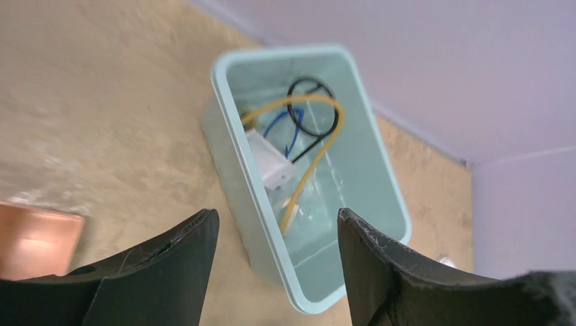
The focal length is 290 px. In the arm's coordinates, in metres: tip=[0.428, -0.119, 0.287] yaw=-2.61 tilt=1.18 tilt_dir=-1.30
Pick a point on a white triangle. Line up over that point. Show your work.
White triangle: pixel (271, 161)
Where the gripper would land: (167, 233)
Gap right in the picture ≈ 0.111 m
Gap up in the picture ≈ 0.098 m
Picture right, in the arm's axes = (cos(yaw), sin(yaw)) = (cos(-2.61), sin(-2.61)) = (-0.862, -0.507)
Picture up, in the arm's axes = (-sin(yaw), cos(yaw)) = (0.507, -0.862)
Move = gap right × picture right + gap up × picture up = 0.111 × (-0.862, -0.507) + 0.098 × (0.507, -0.862) = (-0.046, -0.141) m
Target = tip + move = (0.428, -0.119) + (-0.046, -0.141) = (0.382, -0.260) m
Distance to move = √((-0.046)² + (-0.141)²) = 0.148 m
Lined up before the move (within 0.02 m)? 0.148 ≥ 0.02, so no
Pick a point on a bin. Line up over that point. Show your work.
Bin: pixel (229, 136)
Where the gripper would land: (167, 233)
Gap right in the picture ≈ 0.031 m
Gap up in the picture ≈ 0.102 m
Picture right, in the arm's axes = (cos(yaw), sin(yaw)) = (cos(-2.61), sin(-2.61)) = (-0.862, -0.507)
Picture up, in the arm's axes = (-sin(yaw), cos(yaw)) = (0.507, -0.862)
Move = gap right × picture right + gap up × picture up = 0.031 × (-0.862, -0.507) + 0.102 × (0.507, -0.862) = (0.025, -0.104) m
Target = tip + move = (0.428, -0.119) + (0.025, -0.104) = (0.453, -0.223) m
Distance to move = √(0.025² + (-0.104)²) = 0.107 m
Lined up before the move (within 0.02 m)? 0.107 ≥ 0.02, so no
